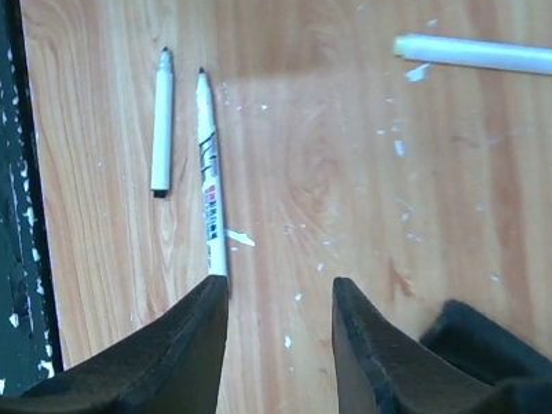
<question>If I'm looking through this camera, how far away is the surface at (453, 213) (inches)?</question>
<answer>Maybe 11.4 inches.</answer>
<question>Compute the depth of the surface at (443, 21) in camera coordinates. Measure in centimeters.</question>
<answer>The surface at (443, 21) sits about 29.0 centimeters away.</answer>
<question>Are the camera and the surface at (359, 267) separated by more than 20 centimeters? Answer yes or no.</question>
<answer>Yes.</answer>
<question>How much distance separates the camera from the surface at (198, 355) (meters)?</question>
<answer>About 0.105 meters from the camera.</answer>
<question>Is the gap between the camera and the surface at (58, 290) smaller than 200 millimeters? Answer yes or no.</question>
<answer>No.</answer>
